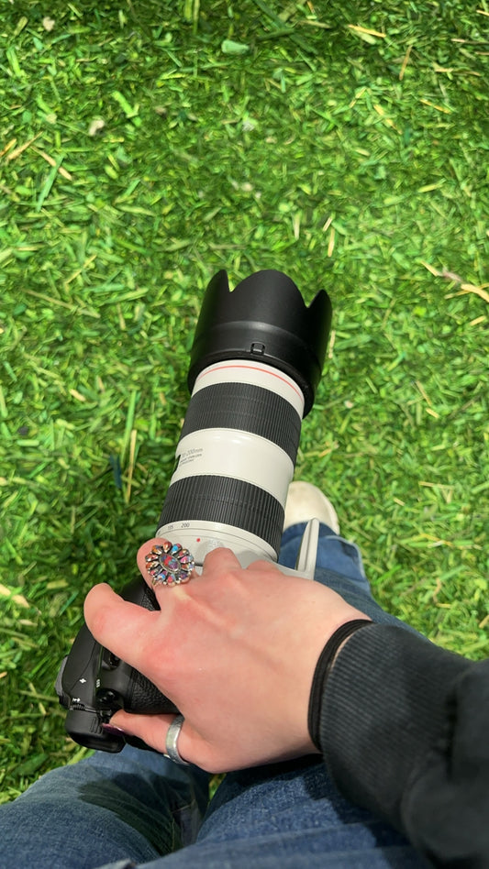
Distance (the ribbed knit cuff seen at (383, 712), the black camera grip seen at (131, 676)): 16.7 cm
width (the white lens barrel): 8.1 cm
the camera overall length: 35.2 cm
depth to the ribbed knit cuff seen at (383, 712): 47.8 cm
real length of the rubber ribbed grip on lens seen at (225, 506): 8.0 cm
